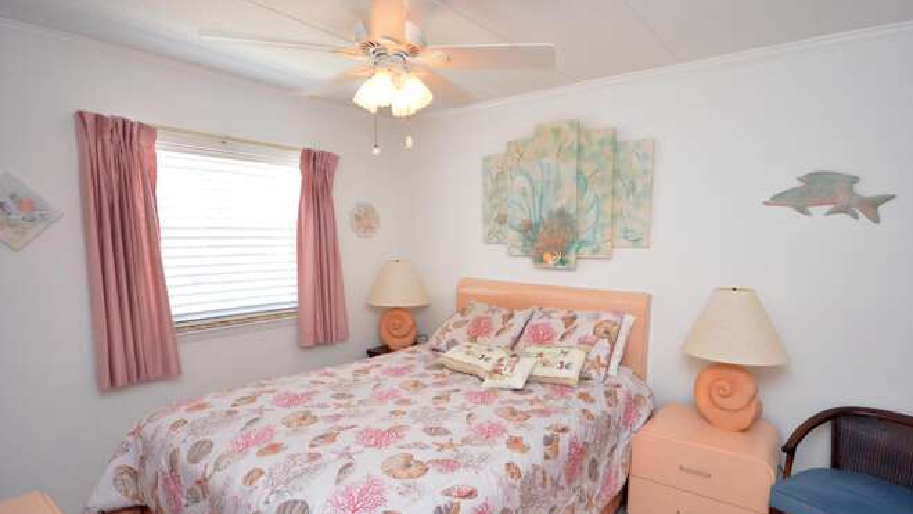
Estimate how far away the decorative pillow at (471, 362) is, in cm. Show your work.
Edges: (442, 352), (510, 367)
Real size ≈ 46.1 cm
Size in the image = √((510 − 442)² + (367 − 352)²) = 70 px
Focal length ≈ 440 px
Distance = focal length × real size ÷ size in the image = 440 × 46.1 ÷ 70 = 289.8 cm
